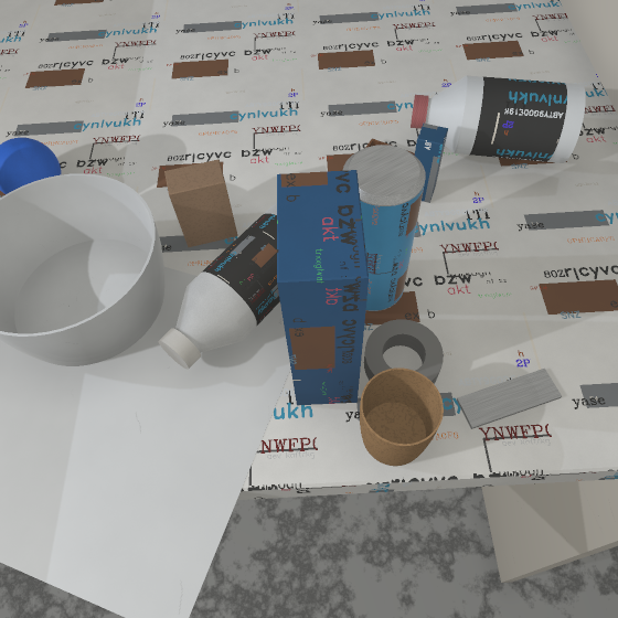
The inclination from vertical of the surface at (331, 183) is 90 degrees.
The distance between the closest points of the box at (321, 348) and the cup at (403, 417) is 9 millimeters.
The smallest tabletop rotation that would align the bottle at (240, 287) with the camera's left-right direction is 52 degrees.
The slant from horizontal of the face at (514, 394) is 0 degrees.
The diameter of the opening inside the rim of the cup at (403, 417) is 50 millimeters.
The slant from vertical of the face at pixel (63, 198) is 7 degrees.
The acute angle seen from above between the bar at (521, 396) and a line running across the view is 18 degrees.
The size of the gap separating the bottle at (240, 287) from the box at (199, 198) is 27 millimeters.
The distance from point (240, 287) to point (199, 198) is 95 millimeters.
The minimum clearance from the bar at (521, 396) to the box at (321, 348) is 73 millimeters.
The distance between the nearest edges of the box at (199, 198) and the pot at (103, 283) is 19 millimeters.
